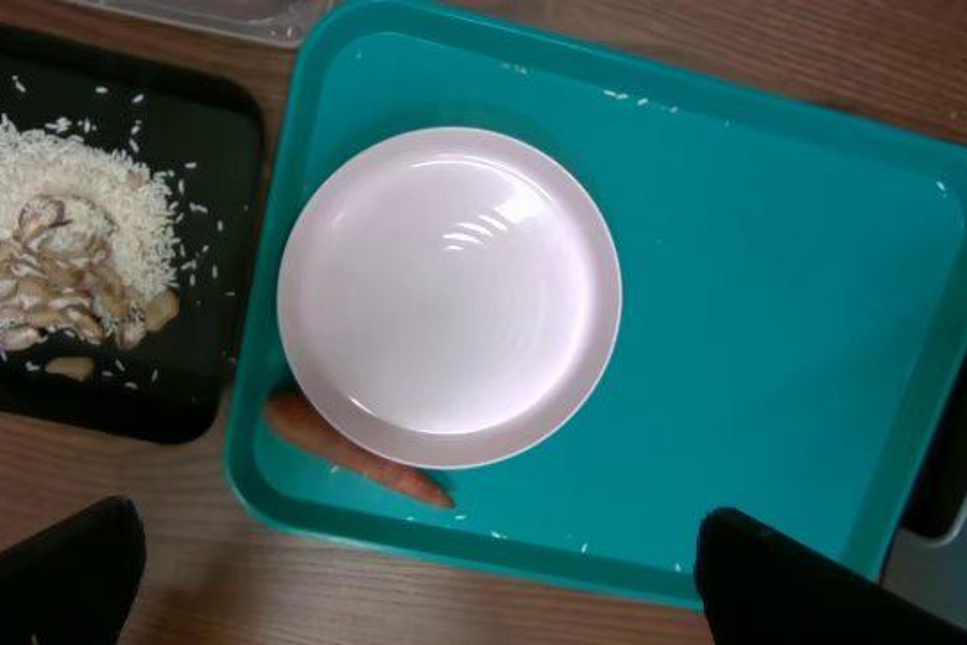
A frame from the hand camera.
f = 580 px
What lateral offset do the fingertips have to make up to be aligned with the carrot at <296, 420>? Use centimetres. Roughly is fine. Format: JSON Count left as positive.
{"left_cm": 7}
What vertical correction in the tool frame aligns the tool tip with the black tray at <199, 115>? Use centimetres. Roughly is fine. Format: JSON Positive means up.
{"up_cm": 4}
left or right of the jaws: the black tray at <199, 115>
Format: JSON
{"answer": "left"}
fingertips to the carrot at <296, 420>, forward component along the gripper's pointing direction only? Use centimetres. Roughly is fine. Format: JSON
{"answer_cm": 19}
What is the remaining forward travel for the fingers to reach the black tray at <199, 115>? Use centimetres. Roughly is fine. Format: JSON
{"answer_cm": 26}
